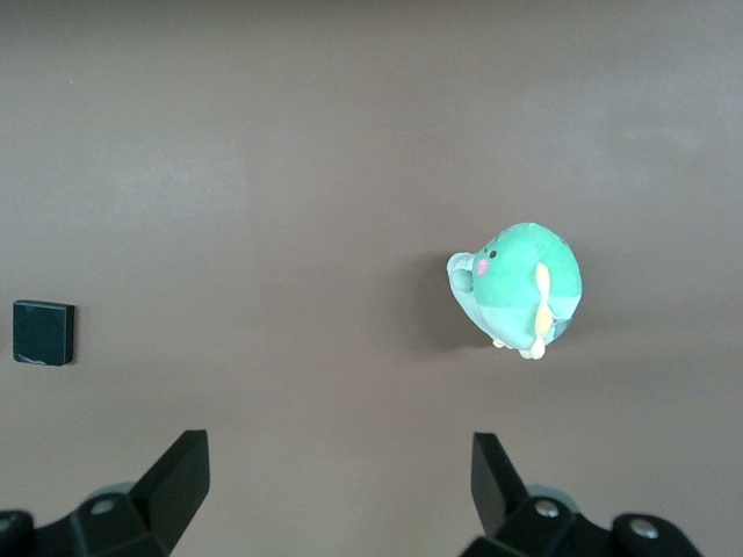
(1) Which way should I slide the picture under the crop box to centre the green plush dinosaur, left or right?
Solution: Left
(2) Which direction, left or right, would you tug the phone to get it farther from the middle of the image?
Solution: Left
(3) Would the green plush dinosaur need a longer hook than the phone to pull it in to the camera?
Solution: No
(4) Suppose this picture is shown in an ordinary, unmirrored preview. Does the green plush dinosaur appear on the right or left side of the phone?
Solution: Right
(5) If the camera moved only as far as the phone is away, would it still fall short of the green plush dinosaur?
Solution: No
